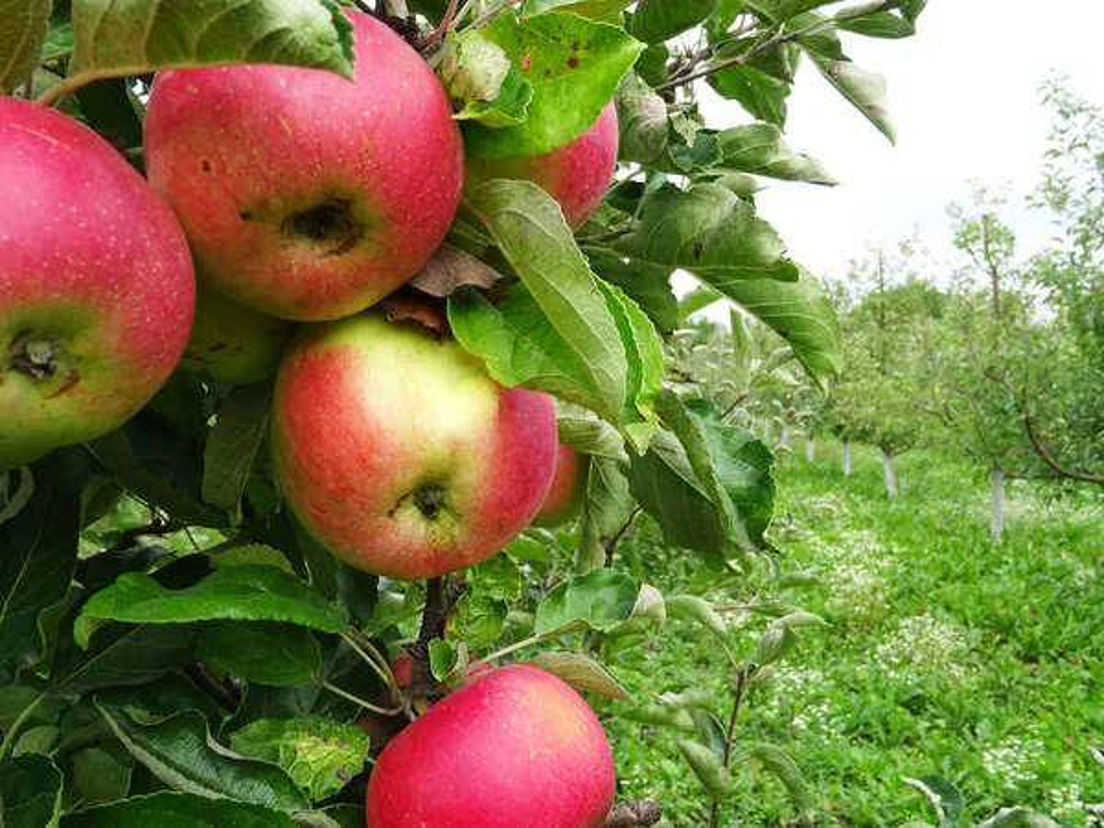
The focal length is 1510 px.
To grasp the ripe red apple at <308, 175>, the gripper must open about 7.9 centimeters.
